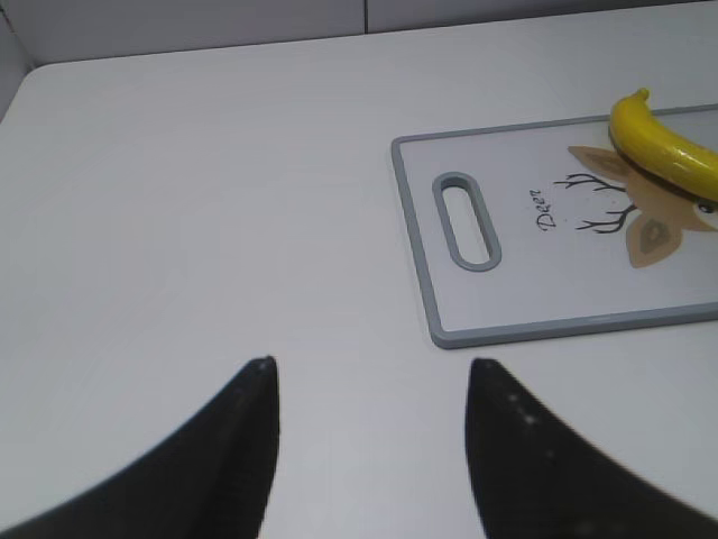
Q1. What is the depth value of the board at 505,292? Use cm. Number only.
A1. 40.3

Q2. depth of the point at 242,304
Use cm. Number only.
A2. 41.3

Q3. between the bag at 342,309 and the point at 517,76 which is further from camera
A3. Can't see any bag

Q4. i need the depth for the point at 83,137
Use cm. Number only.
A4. 55.1

